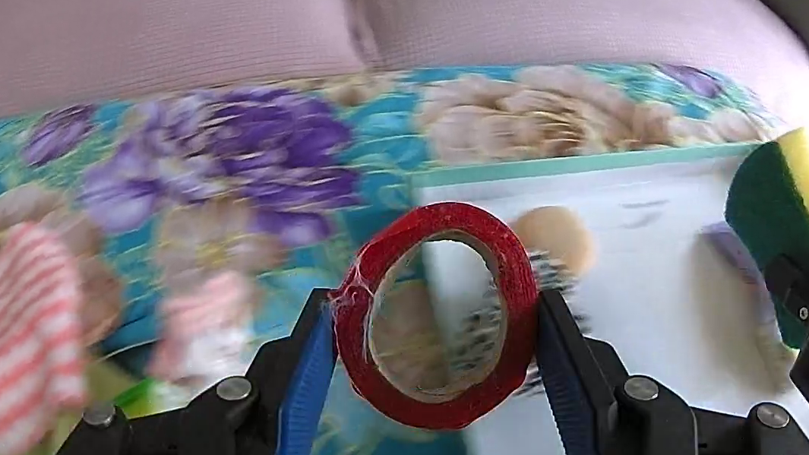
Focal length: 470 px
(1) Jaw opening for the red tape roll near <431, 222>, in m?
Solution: roughly 0.05m
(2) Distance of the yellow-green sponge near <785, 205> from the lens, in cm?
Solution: roughly 16cm
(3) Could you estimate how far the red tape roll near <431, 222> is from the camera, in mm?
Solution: roughly 116mm
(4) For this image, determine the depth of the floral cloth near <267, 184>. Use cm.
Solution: roughly 29cm
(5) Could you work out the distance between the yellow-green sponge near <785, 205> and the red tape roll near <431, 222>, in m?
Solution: roughly 0.16m
